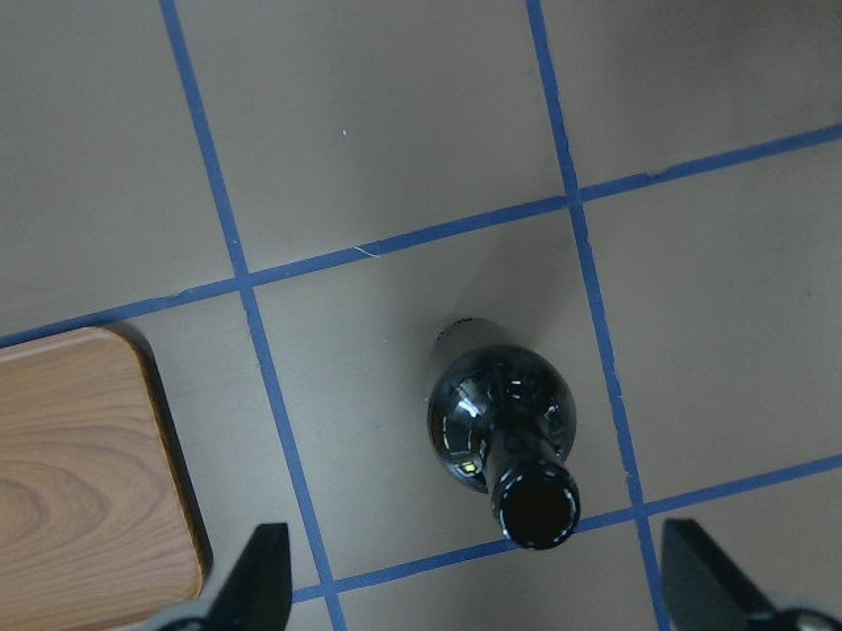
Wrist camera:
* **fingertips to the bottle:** 11.5 cm
